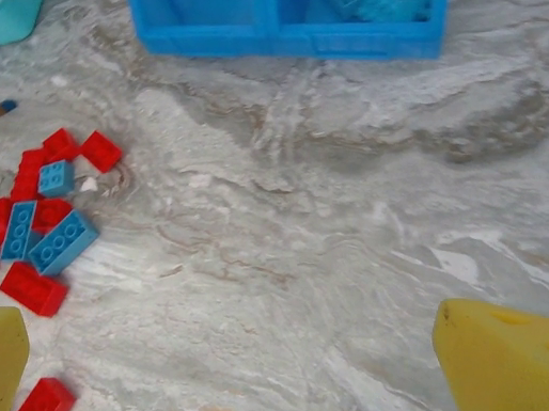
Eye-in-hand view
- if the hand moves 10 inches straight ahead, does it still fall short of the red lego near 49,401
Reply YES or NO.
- NO
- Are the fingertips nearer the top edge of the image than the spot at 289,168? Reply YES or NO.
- NO
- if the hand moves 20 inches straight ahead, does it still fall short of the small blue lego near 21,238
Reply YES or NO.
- NO
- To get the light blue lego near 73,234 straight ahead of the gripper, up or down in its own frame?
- down
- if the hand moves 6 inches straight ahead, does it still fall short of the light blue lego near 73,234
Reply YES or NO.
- YES
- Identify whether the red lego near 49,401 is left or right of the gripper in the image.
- left
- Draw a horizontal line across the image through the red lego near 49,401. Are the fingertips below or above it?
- above
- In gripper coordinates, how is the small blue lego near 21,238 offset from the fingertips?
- 21.6 centimetres to the left, 18.5 centimetres down and 29.5 centimetres forward
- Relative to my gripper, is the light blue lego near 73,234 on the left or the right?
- left
